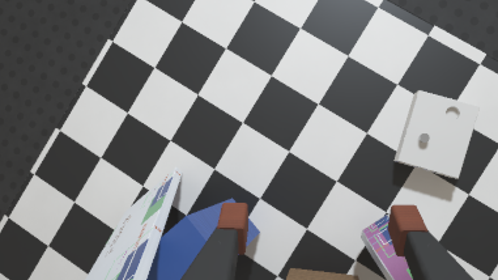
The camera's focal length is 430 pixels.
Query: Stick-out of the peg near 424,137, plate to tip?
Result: roughly 0.7 cm
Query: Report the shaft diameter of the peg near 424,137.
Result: roughly 0.9 cm
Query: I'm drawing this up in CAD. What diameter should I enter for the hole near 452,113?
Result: roughly 1.3 cm
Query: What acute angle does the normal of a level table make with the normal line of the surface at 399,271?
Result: roughly 11°
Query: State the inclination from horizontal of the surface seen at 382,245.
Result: roughly 45°
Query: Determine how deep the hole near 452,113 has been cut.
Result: roughly 0.5 cm
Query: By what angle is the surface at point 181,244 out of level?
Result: roughly 0°
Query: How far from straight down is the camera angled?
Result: roughly 11°
